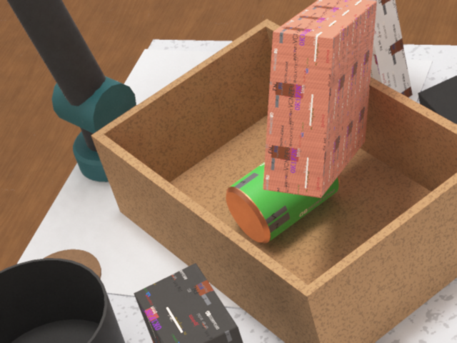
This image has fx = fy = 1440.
So how far is the spot at column 65, row 264 from the box near column 318, row 95, in metres?
Answer: Straight-line distance, the spot at column 65, row 264 to the box near column 318, row 95: 0.34 m.
Estimate how far from the lens the spot at column 178, row 47 is. Give it in metres.
Answer: The camera is separated from the spot at column 178, row 47 by 1.92 m.
delta depth the spot at column 67, row 126 vs the spot at column 290, row 224, in metres?
Answer: Depth-wise, the spot at column 67, row 126 exceeds the spot at column 290, row 224 by 1.29 m.
How do the box near column 318, row 95 and the spot at column 398, row 78 compare, which is closer to the camera?
Answer: Of the box near column 318, row 95 and the spot at column 398, row 78, the one in front from the camera's view is the box near column 318, row 95.
Quick one: how much further out is the spot at column 410, row 33 than the spot at column 65, row 264, in metres?
Answer: Measured from the camera, the spot at column 410, row 33 sits behind the spot at column 65, row 264 by 1.32 m.
Compute the depth of the spot at column 293, row 244 in camera coordinates. Give it in metres.
Answer: Along the camera's viewing axis, the spot at column 293, row 244 is 1.59 m out.
Could you work out the distance between the spot at column 398, row 78 and the spot at column 67, row 126, in metres?
Answer: The 3D distance between the spot at column 398, row 78 and the spot at column 67, row 126 comes to 1.27 m.
